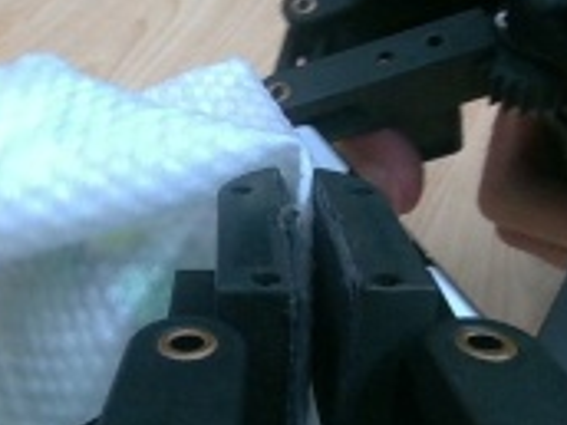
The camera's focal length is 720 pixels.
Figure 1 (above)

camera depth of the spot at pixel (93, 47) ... 35.8 cm
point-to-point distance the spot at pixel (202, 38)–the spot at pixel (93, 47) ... 5.7 cm
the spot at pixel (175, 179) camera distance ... 11.2 cm
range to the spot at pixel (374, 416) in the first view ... 7.8 cm
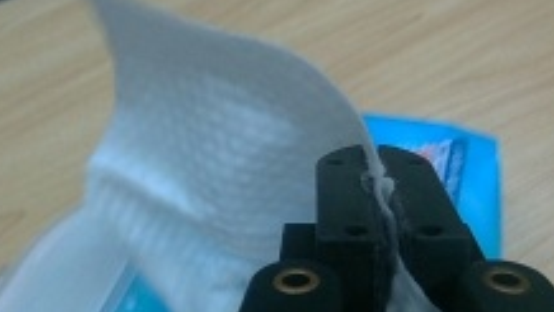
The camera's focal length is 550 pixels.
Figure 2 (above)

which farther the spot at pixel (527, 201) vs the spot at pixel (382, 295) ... the spot at pixel (527, 201)
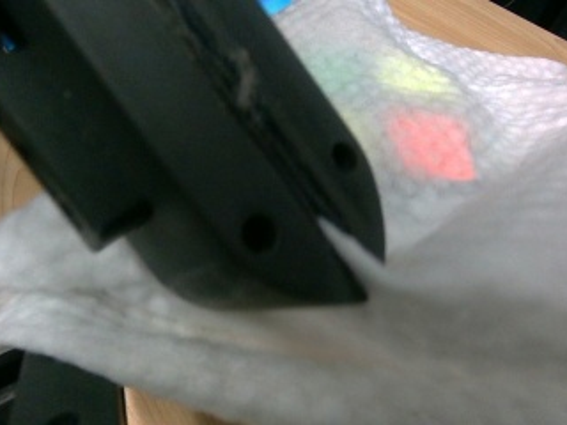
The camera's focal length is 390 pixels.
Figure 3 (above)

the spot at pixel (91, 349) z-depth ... 5.3 cm
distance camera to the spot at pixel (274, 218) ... 4.3 cm
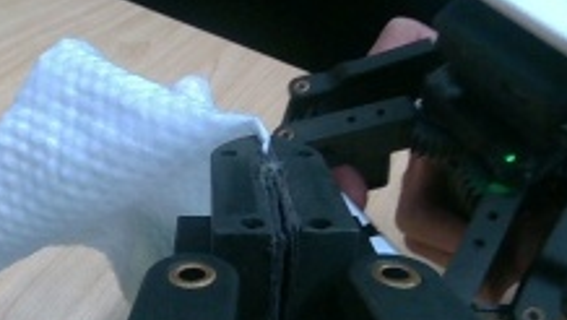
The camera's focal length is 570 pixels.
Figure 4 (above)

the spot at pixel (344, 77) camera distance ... 20.9 cm
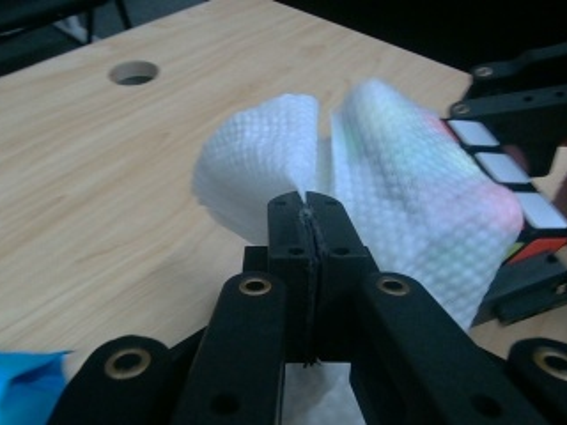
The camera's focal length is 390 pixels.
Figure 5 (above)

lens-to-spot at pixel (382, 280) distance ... 7.5 cm
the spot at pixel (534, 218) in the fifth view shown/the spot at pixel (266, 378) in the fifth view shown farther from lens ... the spot at pixel (534, 218) in the fifth view shown
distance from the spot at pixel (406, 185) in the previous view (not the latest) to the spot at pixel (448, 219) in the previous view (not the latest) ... 2.1 cm
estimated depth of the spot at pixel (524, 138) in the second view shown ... 26.5 cm
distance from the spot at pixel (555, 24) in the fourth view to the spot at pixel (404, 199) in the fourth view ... 11.4 cm
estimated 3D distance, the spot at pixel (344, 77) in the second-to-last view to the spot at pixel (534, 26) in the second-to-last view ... 7.6 cm
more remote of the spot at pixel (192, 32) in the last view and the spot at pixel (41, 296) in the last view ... the spot at pixel (192, 32) in the last view
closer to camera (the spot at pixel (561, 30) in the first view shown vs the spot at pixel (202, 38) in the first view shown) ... the spot at pixel (561, 30) in the first view shown
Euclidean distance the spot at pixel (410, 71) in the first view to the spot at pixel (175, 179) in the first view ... 5.9 cm
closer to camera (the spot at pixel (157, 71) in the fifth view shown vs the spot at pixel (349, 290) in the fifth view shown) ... the spot at pixel (349, 290) in the fifth view shown
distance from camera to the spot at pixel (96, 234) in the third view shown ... 3.8 cm
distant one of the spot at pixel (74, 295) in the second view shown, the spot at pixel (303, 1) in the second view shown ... the spot at pixel (303, 1) in the second view shown
